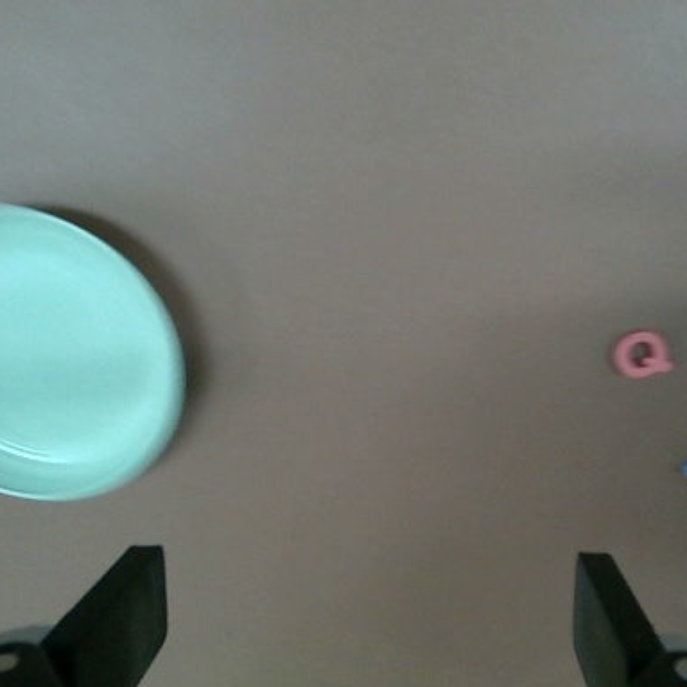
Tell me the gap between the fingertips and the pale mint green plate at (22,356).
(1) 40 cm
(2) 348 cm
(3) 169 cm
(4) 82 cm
1
